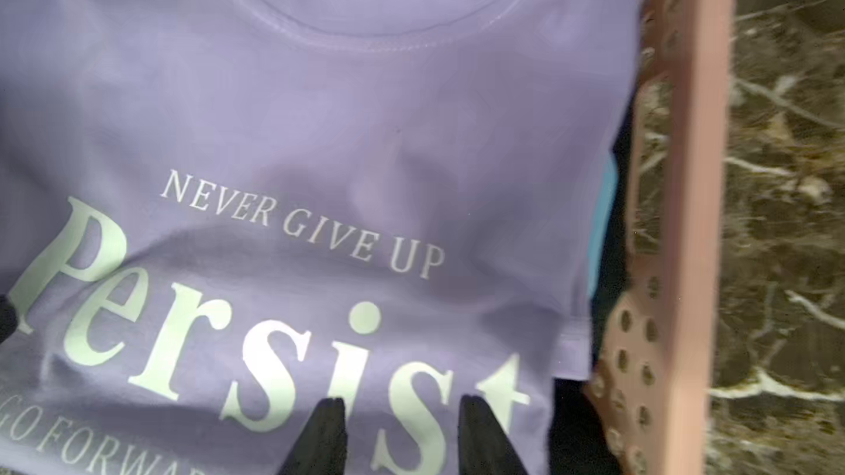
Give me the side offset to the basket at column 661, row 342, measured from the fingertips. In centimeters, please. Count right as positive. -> 9.1
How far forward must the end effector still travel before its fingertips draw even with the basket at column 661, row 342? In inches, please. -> 1.5
